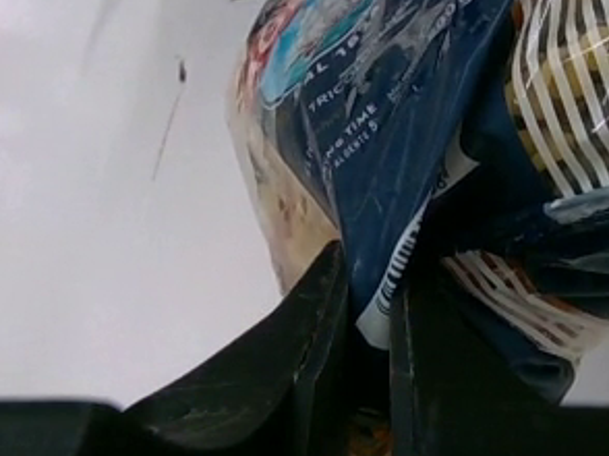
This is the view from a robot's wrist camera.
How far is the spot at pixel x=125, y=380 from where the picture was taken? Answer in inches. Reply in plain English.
About 19.6 inches from the camera.
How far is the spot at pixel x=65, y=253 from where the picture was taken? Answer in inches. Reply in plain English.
About 21.4 inches from the camera.
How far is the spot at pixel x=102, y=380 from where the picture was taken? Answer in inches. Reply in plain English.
About 19.9 inches from the camera.
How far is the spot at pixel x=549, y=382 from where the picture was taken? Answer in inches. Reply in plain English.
About 5.5 inches from the camera.
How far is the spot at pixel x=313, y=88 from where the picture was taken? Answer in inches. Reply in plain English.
About 6.3 inches from the camera.
